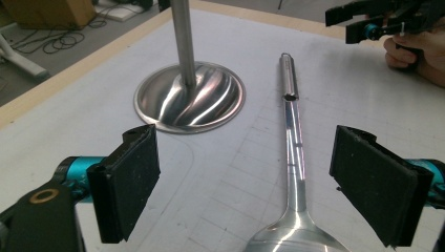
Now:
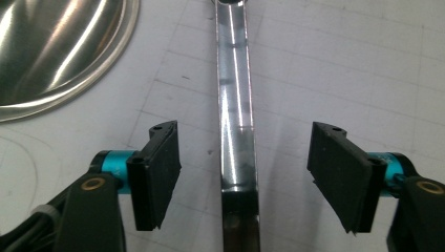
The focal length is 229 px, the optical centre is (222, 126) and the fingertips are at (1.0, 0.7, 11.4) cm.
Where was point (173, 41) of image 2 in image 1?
[260, 113]
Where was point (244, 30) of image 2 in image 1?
[296, 112]
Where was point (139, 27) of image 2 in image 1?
[244, 105]
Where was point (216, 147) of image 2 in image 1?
[282, 159]
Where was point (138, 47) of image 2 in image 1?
[242, 113]
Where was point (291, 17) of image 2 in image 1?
[318, 111]
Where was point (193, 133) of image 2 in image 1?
[270, 151]
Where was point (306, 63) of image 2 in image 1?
[327, 130]
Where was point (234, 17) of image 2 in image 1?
[292, 106]
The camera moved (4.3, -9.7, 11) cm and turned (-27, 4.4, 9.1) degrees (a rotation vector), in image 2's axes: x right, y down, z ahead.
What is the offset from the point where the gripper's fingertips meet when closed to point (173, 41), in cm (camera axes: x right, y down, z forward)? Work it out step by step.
Same point in image 1: (260, 113)
Lens distortion: small
With the camera's turn undone = (260, 113) rotated by (27, -4.4, -9.1) degrees = (234, -12)
Shift in x = 234 - 173 = 61 px
Pixels from centre = 234 - 222 = 12 px
Depth = (focal length · move right - pixels from centre · move ahead) / shift = (229 · 4.3 - 12 · 11) / 61 = (984.7 - 132) / 61 = 852.7 / 61 = 14.0 cm
Right of the camera = (x - centre x) · depth / focal length = (173 - 222) · 14.0 / 229 = -3.0 cm
Down from the camera = (y - centre y) · depth / focal length = (41 - 126) · 14.0 / 229 = -5.2 cm
Offset = (right, down, depth) - fingertips = (-3.0, -5.2, 14.0) - (1.0, 0.7, 11.4) = (-4.0, -5.9, 2.6) cm
If I closed now, would that point be between the fingertips? no
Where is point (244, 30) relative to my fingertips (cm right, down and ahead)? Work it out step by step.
Same point in image 1: (296, 112)
Lens distortion: small
With the camera's turn undone = (296, 112) rotated by (27, -4.4, -9.1) degrees = (274, -19)
Shift in y = -19 - 30 = -49 px
Pixels from centre = -19 - 126 = -145 px
Depth = (focal length · move down - pixels from centre · move ahead) / shift = (229 · (-9.7) - (-145) · 11) / (-49) = (-2221.3 - (-1595)) / (-49) = -626.3 / (-49) = 12.8 cm
Right of the camera = (x - centre x) · depth / focal length = (244 - 222) · 12.8 / 229 = 1.2 cm
Down from the camera = (y - centre y) · depth / focal length = (30 - 126) · 12.8 / 229 = -5.4 cm
Offset = (right, down, depth) - fingertips = (1.2, -5.4, 12.8) - (1.0, 0.7, 11.4) = (0.2, -6.1, 1.4) cm
If I closed now, would that point be between the fingertips? no
